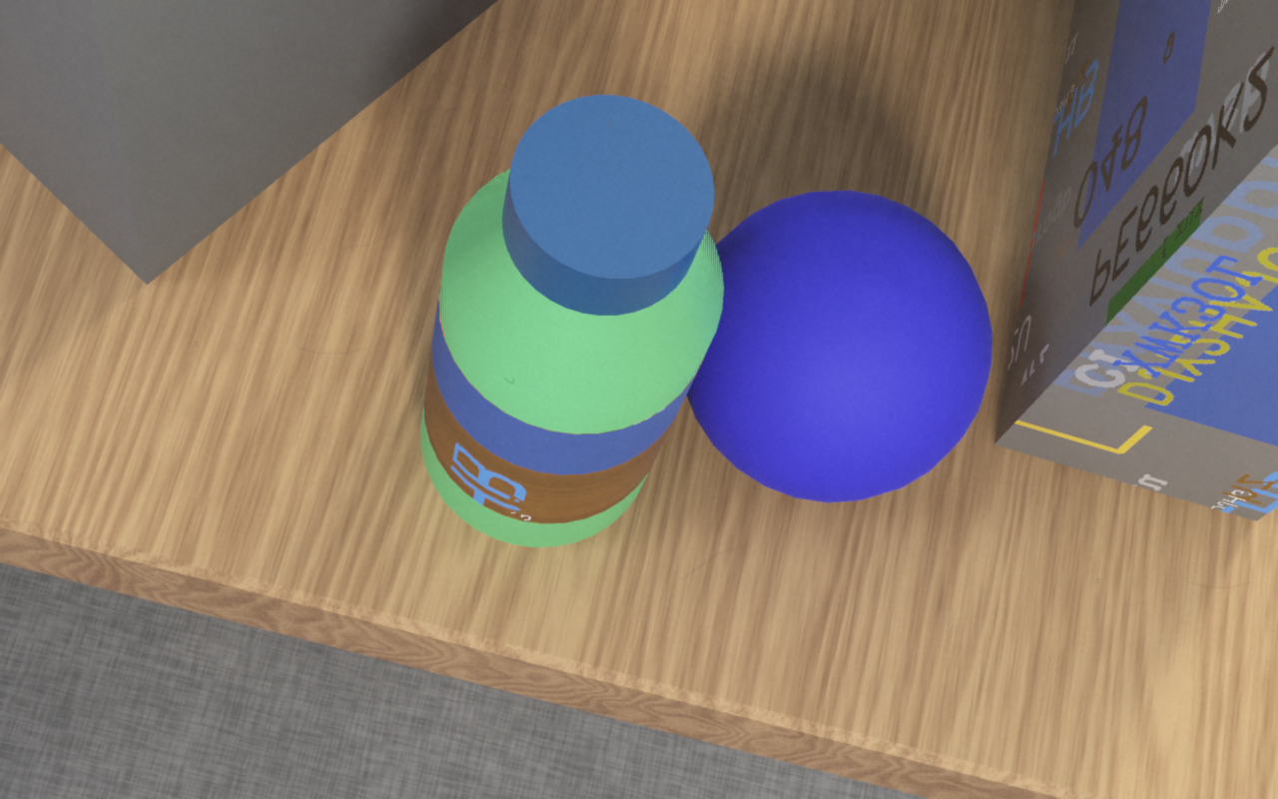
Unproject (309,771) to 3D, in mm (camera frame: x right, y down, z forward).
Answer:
(-169, 190, 982)

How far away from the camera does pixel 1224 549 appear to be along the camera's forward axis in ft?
1.275

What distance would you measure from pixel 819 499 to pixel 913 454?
0.074 feet

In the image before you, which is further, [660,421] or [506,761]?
[506,761]

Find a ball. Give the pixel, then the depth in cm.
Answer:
[842,348], 33.0 cm

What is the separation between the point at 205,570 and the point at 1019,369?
164 millimetres

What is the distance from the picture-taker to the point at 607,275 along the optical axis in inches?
10.75

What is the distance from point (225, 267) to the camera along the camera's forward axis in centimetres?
37.8

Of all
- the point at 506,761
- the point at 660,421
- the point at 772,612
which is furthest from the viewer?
the point at 506,761

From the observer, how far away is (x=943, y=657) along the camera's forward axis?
0.371m

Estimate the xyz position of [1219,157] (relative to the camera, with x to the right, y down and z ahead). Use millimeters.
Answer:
(90, -38, 298)

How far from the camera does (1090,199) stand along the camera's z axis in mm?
368

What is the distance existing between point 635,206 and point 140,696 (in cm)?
77.0

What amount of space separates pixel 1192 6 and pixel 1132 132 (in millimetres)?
26

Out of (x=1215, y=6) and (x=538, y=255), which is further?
(x=1215, y=6)

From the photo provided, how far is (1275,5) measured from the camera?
0.959ft

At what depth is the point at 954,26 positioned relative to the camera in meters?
0.425

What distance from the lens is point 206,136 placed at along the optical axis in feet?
1.135
